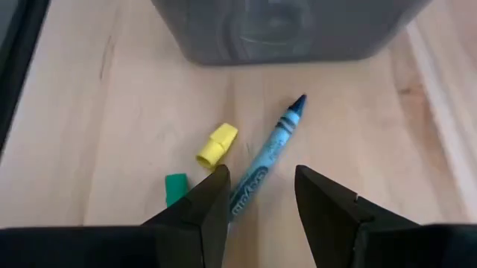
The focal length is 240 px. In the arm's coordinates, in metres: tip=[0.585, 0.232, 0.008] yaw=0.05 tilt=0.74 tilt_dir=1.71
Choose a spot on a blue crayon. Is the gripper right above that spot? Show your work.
Blue crayon: at (269, 155)
Where the gripper would land: (266, 175)
Error right in the image ≈ 0.001 m
Error up in the image ≈ 0.009 m
Image right, in the arm's axes = (cos(yaw), sin(yaw)) = (cos(0.05), sin(0.05)) = (0.999, 0.050)
Image up, in the arm's axes = (-sin(yaw), cos(yaw)) = (-0.050, 0.999)
Move = error right × image right + error up × image up = 0.001 × (0.999, 0.050) + 0.009 × (-0.050, 0.999) = (0.001, 0.009) m
New position = tip + move = (0.585, 0.232) + (0.001, 0.009) = (0.586, 0.241) m
Length of the move = √(0.001² + 0.009²) = 0.009 m
Lined up (within 0.02 m)? 0.009 < 0.02, so yes
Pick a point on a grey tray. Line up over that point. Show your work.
Grey tray: at (290, 30)
Where the gripper would land: (266, 175)
Error right in the image ≈ 0.012 m
Error up in the image ≈ 0.062 m
Image right, in the arm's axes = (cos(yaw), sin(yaw)) = (cos(0.05), sin(0.05)) = (0.999, 0.050)
Image up, in the arm's axes = (-sin(yaw), cos(yaw)) = (-0.050, 0.999)
Move = error right × image right + error up × image up = 0.012 × (0.999, 0.050) + 0.062 × (-0.050, 0.999) = (0.009, 0.063) m
New position = tip + move = (0.585, 0.232) + (0.009, 0.063) = (0.594, 0.295) m
Length of the move = √(0.009² + 0.063²) = 0.064 m
Already lined up (within 0.02 m)? 0.064 ≥ 0.02, so no
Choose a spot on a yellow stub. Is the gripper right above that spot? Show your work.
Yellow stub: at (217, 144)
Where the gripper would land: (266, 175)
Error right in the image ≈ -0.023 m
Error up in the image ≈ 0.014 m
Image right, in the arm's axes = (cos(yaw), sin(yaw)) = (cos(0.05), sin(0.05)) = (0.999, 0.050)
Image up, in the arm's axes = (-sin(yaw), cos(yaw)) = (-0.050, 0.999)
Move = error right × image right + error up × image up = -0.023 × (0.999, 0.050) + 0.014 × (-0.050, 0.999) = (-0.024, 0.013) m
New position = tip + move = (0.585, 0.232) + (-0.024, 0.013) = (0.561, 0.245) m
Length of the move = √((-0.024)² + 0.013²) = 0.027 m
Lined up (within 0.02 m)? 0.027 ≥ 0.02, so no
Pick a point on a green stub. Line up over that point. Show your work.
Green stub: at (177, 188)
Where the gripper would land: (266, 175)
Error right in the image ≈ -0.040 m
Error up in the image ≈ -0.006 m
Image right, in the arm's axes = (cos(yaw), sin(yaw)) = (cos(0.05), sin(0.05)) = (0.999, 0.050)
Image up, in the arm's axes = (-sin(yaw), cos(yaw)) = (-0.050, 0.999)
Move = error right × image right + error up × image up = -0.040 × (0.999, 0.050) + (-0.006) × (-0.050, 0.999) = (-0.040, -0.008) m
New position = tip + move = (0.585, 0.232) + (-0.040, -0.008) = (0.545, 0.224) m
Length of the move = √((-0.040)² + (-0.008)²) = 0.041 m
Already lined up (within 0.02 m)? 0.041 ≥ 0.02, so no
